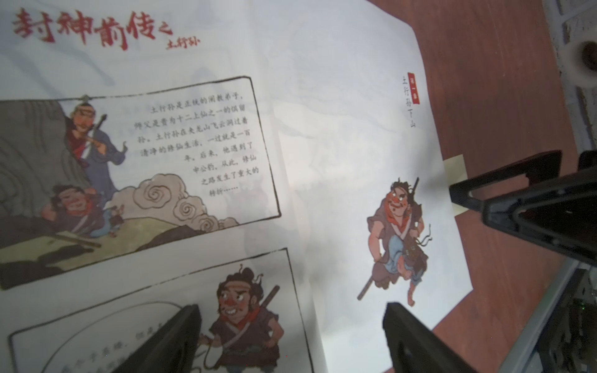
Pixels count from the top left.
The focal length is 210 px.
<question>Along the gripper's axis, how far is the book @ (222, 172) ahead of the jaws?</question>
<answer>3.6 centimeters</answer>
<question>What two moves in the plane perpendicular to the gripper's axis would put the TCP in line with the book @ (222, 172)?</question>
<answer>Left by 3.7 centimeters and up by 4.7 centimeters</answer>
